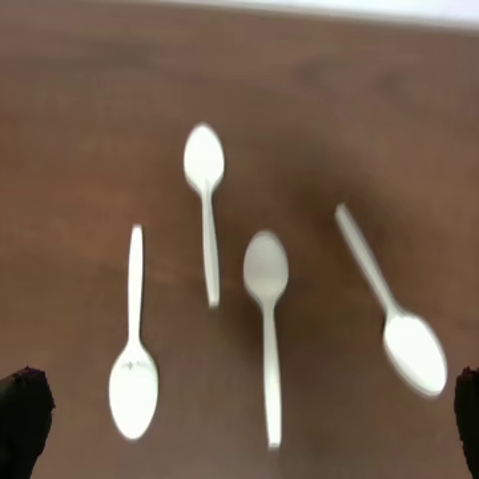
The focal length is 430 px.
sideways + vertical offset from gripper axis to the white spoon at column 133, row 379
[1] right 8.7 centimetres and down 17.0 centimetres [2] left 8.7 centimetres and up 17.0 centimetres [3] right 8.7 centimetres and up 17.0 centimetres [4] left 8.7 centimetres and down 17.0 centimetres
[4]
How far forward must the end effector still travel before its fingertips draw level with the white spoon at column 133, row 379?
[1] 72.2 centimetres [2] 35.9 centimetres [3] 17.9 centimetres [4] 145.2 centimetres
[3]
